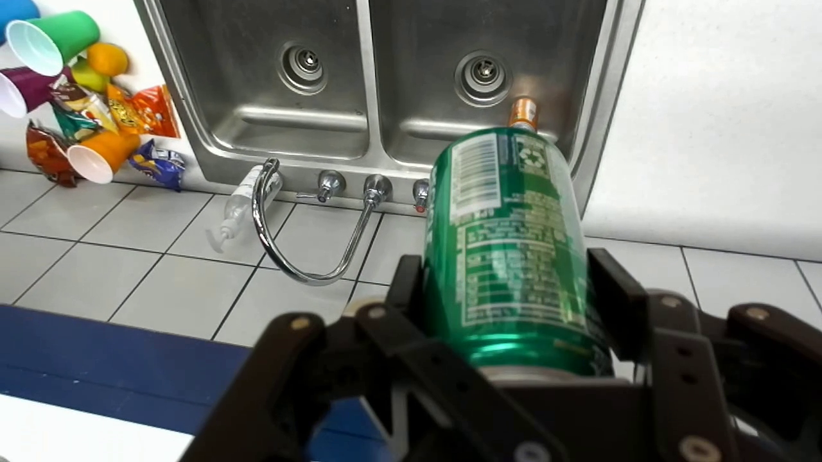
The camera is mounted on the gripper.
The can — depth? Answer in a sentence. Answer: The can lies at roughly 5.3 inches from the camera.
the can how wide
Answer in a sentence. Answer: Measured across, the can comes to 2.0 inches.
